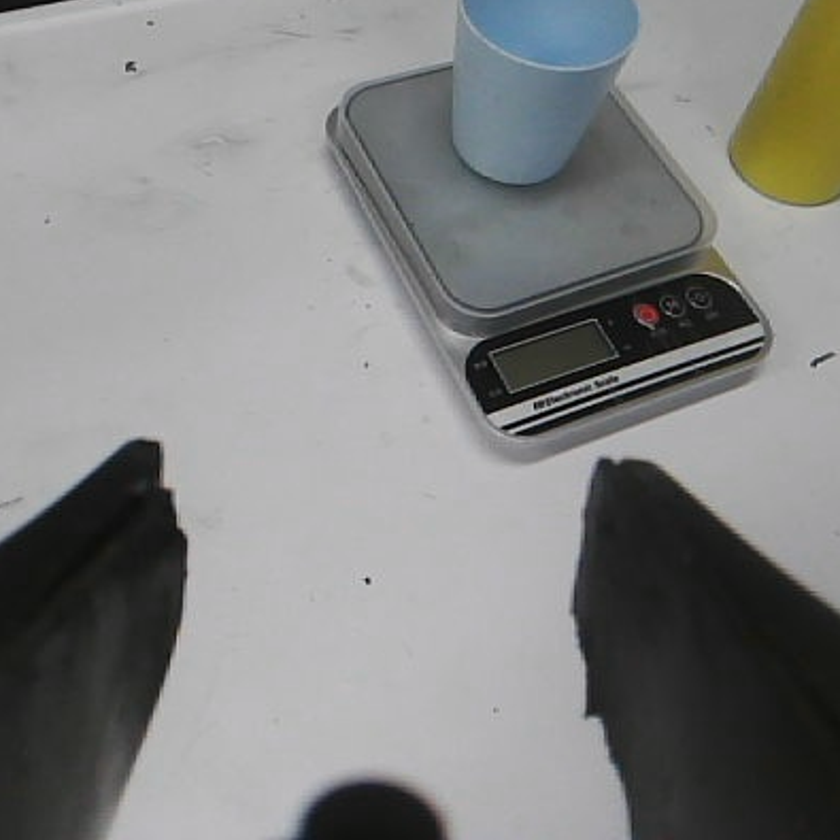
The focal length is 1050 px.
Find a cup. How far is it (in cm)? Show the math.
Position in the image: (545, 37)
Edges: (457, 28), (602, 101)
Size in the image = √((602 - 457)² + (101 - 28)²) = 162 px
Actual size ≈ 6.8 cm
Depth = focal length × actual size / size in the image = 1050 × 6.8 / 162 = 44.1 cm
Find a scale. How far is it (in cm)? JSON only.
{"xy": [583, 309], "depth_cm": 46.2}
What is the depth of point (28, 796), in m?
0.07
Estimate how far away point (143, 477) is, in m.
0.10
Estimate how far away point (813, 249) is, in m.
0.53
